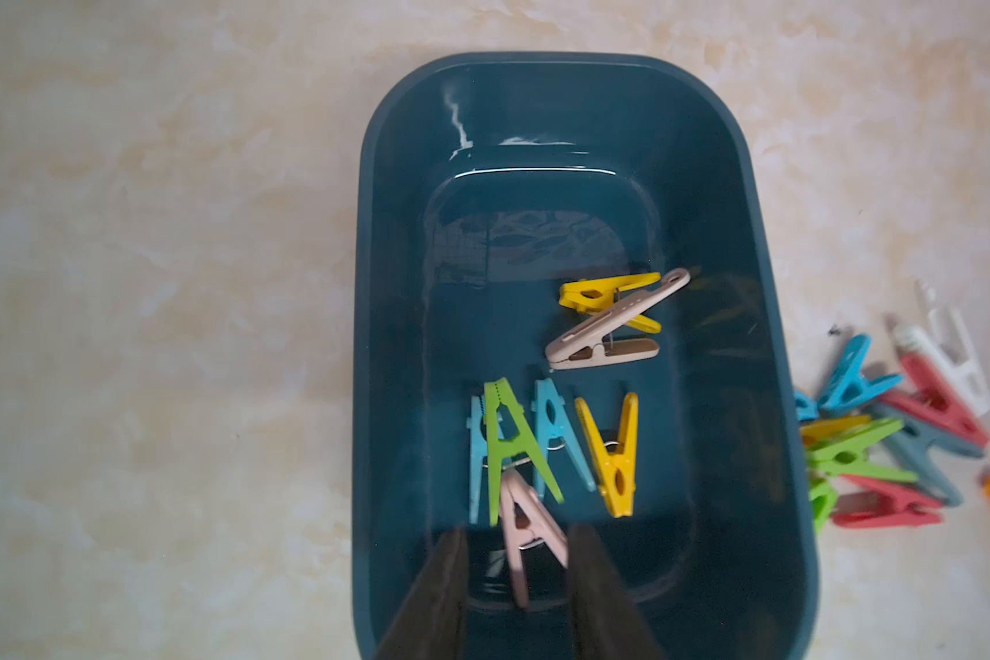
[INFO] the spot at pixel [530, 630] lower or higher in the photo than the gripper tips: lower
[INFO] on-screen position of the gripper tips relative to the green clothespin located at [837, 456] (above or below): below
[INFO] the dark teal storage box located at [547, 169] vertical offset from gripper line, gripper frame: up by 2.7 inches
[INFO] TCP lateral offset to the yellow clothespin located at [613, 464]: right by 2.0 inches
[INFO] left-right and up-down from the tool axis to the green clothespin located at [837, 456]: right by 6.5 inches / down by 2.0 inches
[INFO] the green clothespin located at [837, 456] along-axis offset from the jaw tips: 3.4 inches
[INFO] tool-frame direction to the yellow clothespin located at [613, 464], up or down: down
